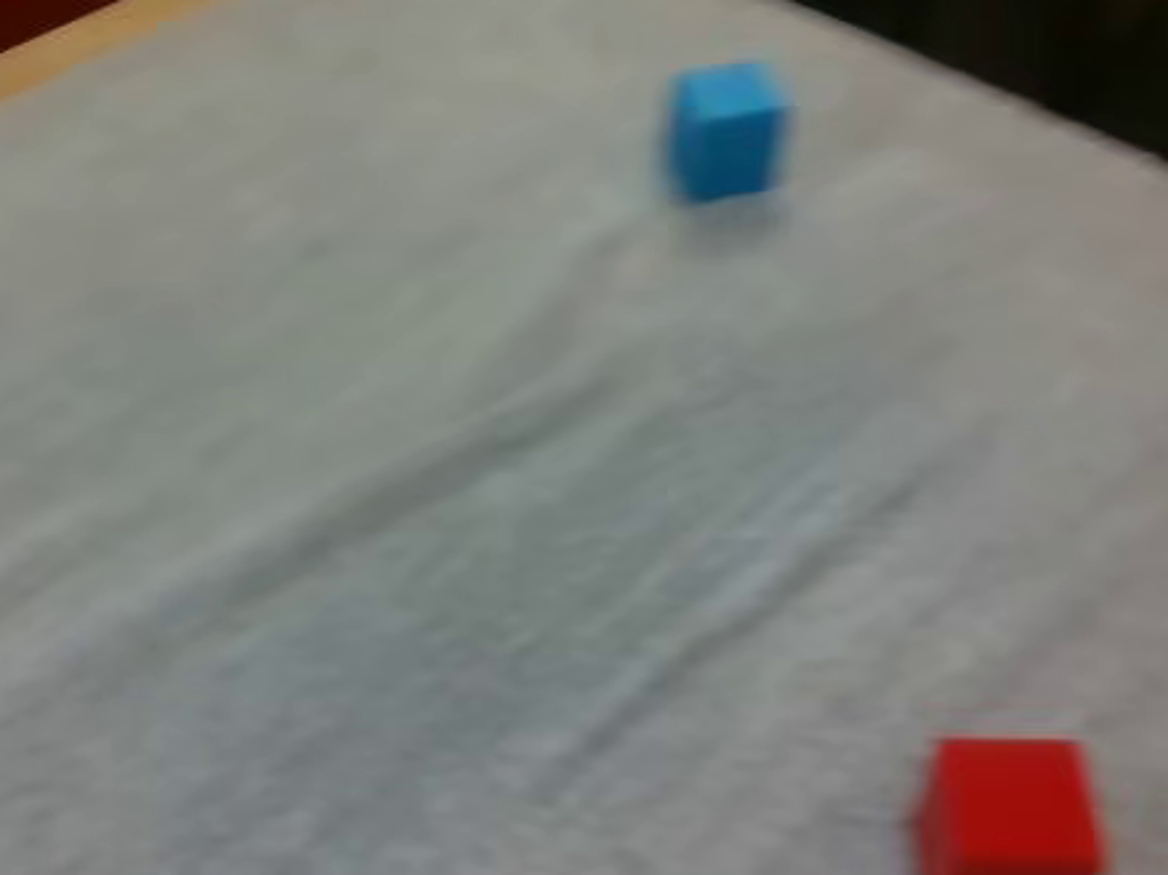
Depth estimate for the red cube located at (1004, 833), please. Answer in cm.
About 41.0 cm.
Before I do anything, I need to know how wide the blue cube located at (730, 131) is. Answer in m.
About 0.047 m.
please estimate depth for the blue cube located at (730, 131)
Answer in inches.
About 25.5 in.
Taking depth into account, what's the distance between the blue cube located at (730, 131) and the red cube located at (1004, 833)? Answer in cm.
About 33.6 cm.
